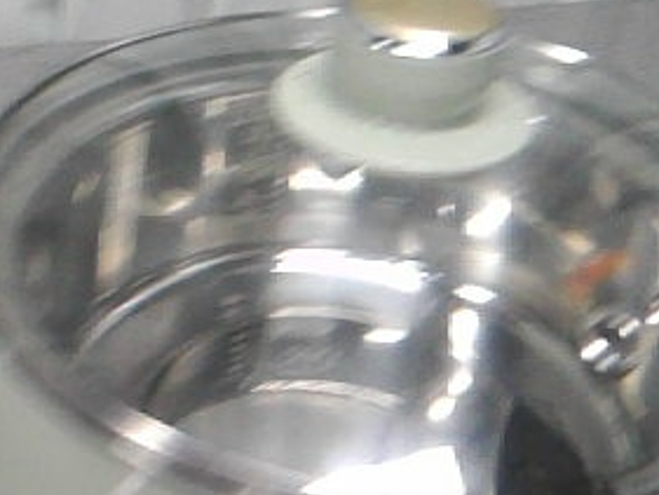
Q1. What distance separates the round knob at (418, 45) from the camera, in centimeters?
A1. 28.7 cm.

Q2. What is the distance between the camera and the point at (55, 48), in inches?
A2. 27.2 in.

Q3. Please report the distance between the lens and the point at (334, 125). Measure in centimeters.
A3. 30.1 cm.

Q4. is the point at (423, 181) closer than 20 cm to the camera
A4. Nope.

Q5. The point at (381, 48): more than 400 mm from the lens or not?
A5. Nope.

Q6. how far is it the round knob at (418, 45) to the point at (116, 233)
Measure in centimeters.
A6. 13.9 cm.

